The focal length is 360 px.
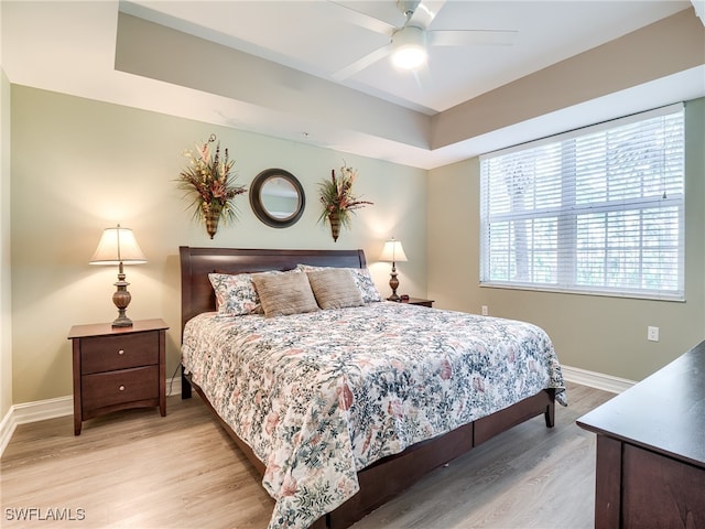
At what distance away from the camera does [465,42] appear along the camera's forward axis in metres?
2.15

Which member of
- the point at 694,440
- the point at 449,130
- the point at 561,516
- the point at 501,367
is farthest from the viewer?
the point at 449,130

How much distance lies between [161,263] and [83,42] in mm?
1650

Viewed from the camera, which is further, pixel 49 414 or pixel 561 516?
pixel 49 414

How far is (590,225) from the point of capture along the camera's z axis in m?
3.43

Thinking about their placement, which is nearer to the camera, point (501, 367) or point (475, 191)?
point (501, 367)

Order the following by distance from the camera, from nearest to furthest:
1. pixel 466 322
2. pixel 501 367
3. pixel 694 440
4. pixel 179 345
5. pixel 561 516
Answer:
pixel 694 440, pixel 561 516, pixel 501 367, pixel 466 322, pixel 179 345

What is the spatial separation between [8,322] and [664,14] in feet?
16.2

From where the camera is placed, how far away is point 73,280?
9.20 feet

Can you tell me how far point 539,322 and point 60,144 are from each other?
4.59 meters

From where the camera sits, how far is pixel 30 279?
2.65 meters

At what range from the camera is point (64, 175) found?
276cm

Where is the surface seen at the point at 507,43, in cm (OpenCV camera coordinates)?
(90, -128, 210)

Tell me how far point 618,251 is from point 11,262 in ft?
16.0

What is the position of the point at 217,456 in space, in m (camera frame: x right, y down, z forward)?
(-0.81, 1.16, 2.18)

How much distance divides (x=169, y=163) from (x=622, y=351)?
170 inches

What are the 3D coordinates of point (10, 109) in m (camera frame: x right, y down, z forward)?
(-2.42, -1.10, 2.56)

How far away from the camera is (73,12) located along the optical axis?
1911 mm

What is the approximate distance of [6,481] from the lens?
1.93 metres

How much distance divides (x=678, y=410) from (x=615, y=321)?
2809mm

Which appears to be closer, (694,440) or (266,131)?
(694,440)

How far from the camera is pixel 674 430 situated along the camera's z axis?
2.68 ft

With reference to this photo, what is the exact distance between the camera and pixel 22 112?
2.61 m
